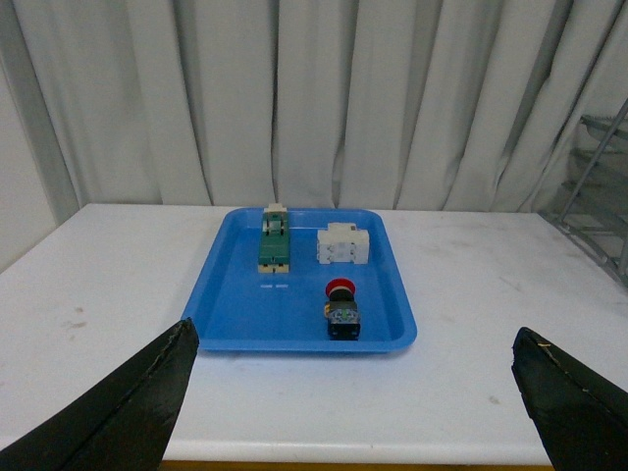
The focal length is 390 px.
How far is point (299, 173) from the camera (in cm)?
69.2
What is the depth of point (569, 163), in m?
0.685
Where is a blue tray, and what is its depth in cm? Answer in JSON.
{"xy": [242, 309], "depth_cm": 49.5}
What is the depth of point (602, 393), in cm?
7.4
